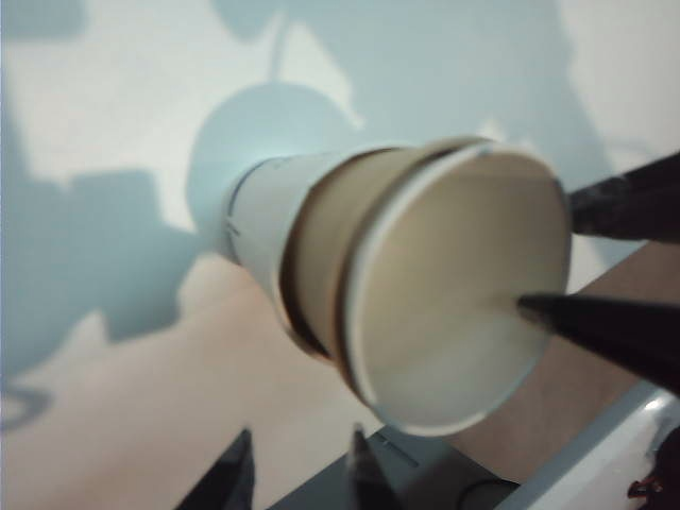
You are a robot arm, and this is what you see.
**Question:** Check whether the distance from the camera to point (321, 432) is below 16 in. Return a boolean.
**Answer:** true

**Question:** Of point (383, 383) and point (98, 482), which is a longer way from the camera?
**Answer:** point (98, 482)

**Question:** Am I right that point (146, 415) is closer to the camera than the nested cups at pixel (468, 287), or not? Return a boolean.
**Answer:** false

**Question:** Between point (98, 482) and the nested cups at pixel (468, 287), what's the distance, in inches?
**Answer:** 6.8

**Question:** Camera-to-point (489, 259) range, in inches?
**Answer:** 5.6

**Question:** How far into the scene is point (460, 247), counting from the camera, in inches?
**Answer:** 5.7

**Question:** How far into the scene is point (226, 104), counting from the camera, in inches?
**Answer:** 7.5

